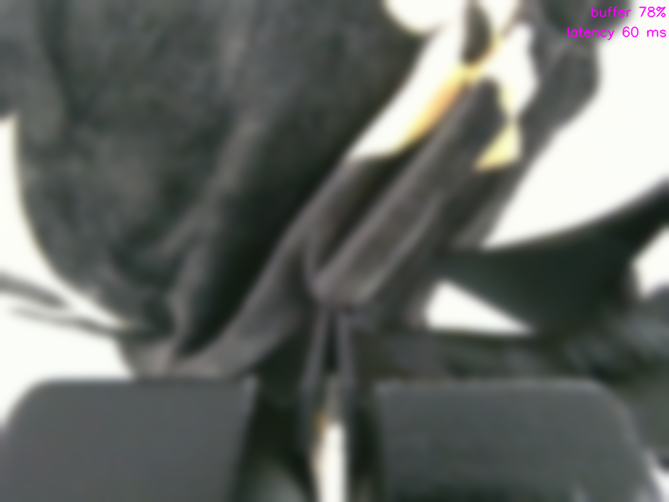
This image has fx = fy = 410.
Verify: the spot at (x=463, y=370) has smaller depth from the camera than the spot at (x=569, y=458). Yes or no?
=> no
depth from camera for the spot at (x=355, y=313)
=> approx. 12.4 centimeters
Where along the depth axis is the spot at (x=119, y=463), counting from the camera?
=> approx. 3.2 centimeters
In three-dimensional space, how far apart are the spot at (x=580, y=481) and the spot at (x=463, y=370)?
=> approx. 12.7 centimeters
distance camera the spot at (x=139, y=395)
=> approx. 3.5 centimeters
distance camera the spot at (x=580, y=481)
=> approx. 3.0 centimeters
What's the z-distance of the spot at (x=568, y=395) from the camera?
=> approx. 3.4 centimeters
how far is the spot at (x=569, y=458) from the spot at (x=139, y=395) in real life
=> approx. 3.5 centimeters
